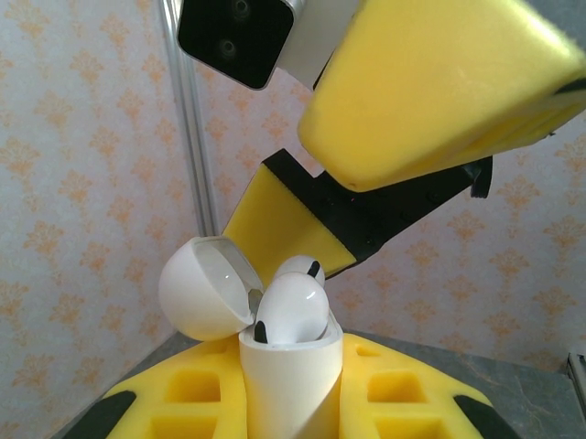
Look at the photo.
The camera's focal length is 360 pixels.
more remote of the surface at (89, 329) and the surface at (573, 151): The surface at (89, 329).
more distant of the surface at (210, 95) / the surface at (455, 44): The surface at (210, 95).
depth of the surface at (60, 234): 22.1in.
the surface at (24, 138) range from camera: 19.9in.
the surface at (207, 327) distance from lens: 2.6in.
